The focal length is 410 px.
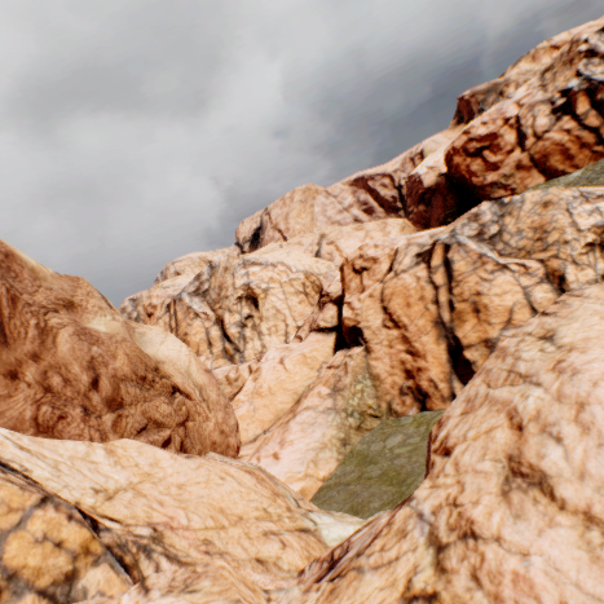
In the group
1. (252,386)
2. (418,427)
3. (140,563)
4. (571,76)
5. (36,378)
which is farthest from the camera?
(571,76)

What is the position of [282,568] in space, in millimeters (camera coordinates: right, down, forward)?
(-437, 5937, 8690)

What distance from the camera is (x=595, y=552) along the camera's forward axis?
8.61 feet

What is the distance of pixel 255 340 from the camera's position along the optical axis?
36.3 m

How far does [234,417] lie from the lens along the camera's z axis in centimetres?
2051

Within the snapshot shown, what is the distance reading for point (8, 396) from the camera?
351 inches

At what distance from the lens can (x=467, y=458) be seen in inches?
141

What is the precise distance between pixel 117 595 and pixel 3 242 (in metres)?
12.7

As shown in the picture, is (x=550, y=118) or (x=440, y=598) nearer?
(x=440, y=598)

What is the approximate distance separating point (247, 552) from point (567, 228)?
1697 cm

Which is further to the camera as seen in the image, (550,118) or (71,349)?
(550,118)

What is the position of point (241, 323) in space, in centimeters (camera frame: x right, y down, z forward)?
(-553, 209, 3650)

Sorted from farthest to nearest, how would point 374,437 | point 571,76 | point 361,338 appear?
point 571,76
point 361,338
point 374,437

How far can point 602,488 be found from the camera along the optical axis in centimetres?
285

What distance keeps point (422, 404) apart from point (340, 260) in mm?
38274

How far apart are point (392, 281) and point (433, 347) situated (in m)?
4.22

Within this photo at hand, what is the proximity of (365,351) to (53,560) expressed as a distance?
56.6 ft

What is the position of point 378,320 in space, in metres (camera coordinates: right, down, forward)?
(3.73, 1.01, 21.22)

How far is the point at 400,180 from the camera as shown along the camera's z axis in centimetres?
8181

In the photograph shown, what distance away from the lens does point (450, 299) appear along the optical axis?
1890 cm

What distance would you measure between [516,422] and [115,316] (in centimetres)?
1484

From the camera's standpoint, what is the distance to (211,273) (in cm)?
4184

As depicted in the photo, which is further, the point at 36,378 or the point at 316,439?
the point at 316,439
